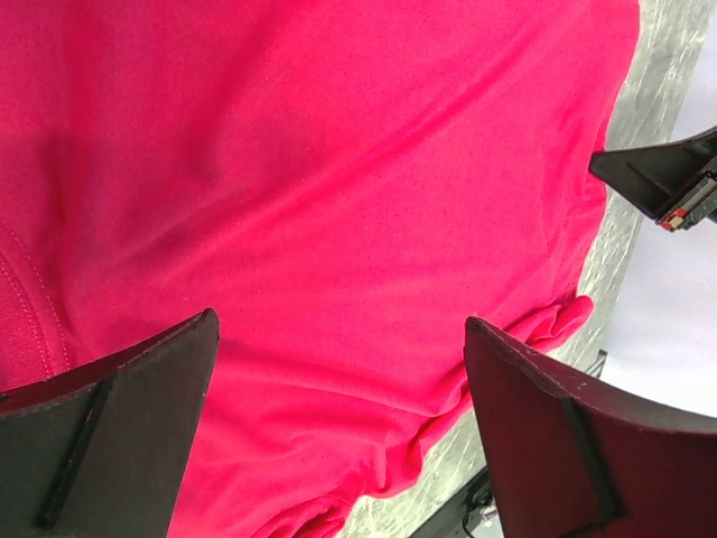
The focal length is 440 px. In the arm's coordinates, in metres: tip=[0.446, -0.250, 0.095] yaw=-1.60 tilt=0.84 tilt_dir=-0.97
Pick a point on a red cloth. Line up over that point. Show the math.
Red cloth: at (354, 176)
Spot straight below the gripper: (236, 259)
Gap right in the picture ≈ 0.069 m
Gap up in the picture ≈ 0.029 m
Picture right, in the arm's axes = (cos(yaw), sin(yaw)) = (cos(-1.60), sin(-1.60)) = (-0.029, -1.000)
Picture up, in the arm's axes = (-sin(yaw), cos(yaw)) = (1.000, -0.029)
Move = gap right * picture right + gap up * picture up = 0.069 * (-0.029, -1.000) + 0.029 * (1.000, -0.029) = (0.027, -0.070) m
New position = tip + move = (0.446, -0.250) + (0.027, -0.070) = (0.473, -0.320) m
Distance to move = sqrt(0.027^2 + (-0.070)^2) = 0.075 m
Lined up to begin with (within 0.02 m)? 0.075 >= 0.02, so no
